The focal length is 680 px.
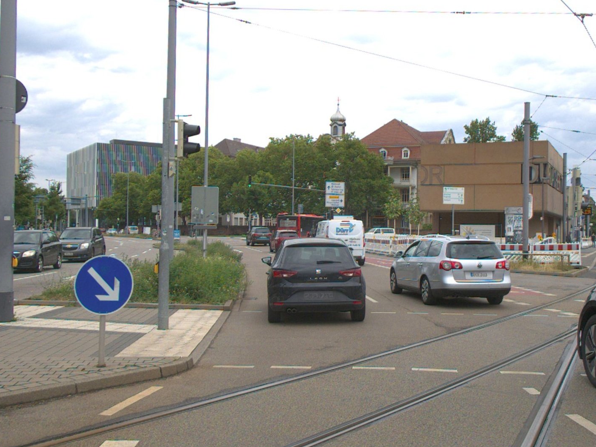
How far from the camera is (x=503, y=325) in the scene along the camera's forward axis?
1181cm

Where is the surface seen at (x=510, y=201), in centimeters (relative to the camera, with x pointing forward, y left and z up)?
(4741, -1502, 148)

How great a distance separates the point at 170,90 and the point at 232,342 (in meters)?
9.19

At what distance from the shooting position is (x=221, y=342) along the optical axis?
33.2 feet

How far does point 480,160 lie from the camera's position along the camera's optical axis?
4840 centimetres

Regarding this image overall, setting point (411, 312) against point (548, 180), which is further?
point (548, 180)

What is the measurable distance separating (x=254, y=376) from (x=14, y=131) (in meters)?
6.48

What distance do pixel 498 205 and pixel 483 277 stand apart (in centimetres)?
3542

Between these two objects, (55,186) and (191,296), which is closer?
(191,296)

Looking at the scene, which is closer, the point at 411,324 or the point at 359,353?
the point at 359,353

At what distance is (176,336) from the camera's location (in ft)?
34.3

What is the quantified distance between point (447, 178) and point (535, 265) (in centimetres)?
1952

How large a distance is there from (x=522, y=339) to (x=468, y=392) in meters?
3.68

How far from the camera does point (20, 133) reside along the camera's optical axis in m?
11.8

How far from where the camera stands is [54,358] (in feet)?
28.0

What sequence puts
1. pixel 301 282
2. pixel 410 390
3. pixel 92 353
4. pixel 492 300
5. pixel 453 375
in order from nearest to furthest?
1. pixel 410 390
2. pixel 453 375
3. pixel 92 353
4. pixel 301 282
5. pixel 492 300

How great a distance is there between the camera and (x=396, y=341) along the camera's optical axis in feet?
32.6

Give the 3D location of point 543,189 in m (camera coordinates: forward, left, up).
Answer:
(46.46, -16.99, 2.24)

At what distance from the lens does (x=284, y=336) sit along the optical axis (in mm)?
10596

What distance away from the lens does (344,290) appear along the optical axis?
11.1m

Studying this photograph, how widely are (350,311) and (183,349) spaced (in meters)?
3.08

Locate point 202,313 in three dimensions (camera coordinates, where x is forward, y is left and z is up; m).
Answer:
(13.76, 1.90, -1.72)

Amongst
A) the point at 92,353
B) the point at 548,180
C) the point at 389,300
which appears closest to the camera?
the point at 92,353
